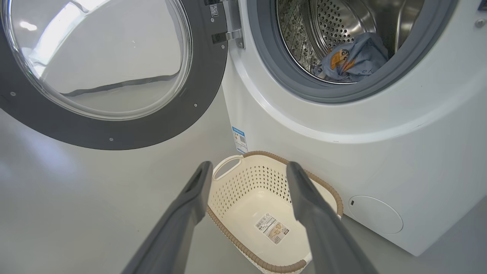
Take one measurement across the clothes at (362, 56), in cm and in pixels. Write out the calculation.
Real size ≈ 14.1 cm
Edge pixels: (325, 74), (383, 46)
Size in pixels = √((383 - 325)² + (74 - 46)²) = 64 px
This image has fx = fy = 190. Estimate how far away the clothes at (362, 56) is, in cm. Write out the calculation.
Distance = focal length · real size / size in pixels = 190 · 14.1 / 64 = 41.9 cm
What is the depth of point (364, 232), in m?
0.425
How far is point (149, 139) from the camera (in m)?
0.435
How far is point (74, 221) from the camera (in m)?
0.571
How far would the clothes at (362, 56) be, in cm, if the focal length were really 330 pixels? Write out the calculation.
Distance = focal length · real size / size in pixels = 330 · 14.1 / 64 = 72.7 cm
